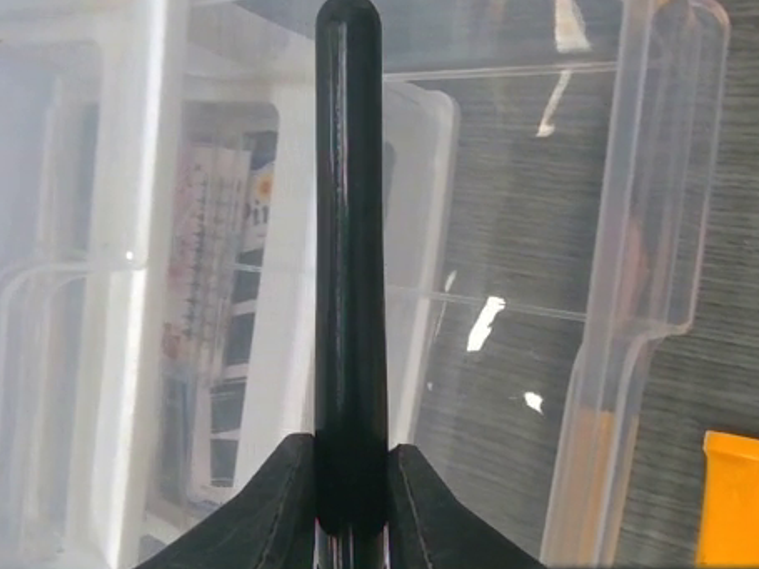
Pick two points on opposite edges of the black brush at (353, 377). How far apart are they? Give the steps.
Real span ≈ 1.3 cm
Edges: (316, 377), (386, 377)
Span in pixels = 386 − 316 = 70 px
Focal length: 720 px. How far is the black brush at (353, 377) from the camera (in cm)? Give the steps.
Distance = focal length × real span ÷ span in pixels = 720 × 1.3 ÷ 70 = 13.4 cm
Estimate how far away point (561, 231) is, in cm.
25.4
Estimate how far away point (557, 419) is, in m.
0.258
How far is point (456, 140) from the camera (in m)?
0.278
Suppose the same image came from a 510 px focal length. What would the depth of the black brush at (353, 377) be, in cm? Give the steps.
Distance = focal length × real span ÷ span in pixels = 510 × 1.3 ÷ 70 = 9.5 cm
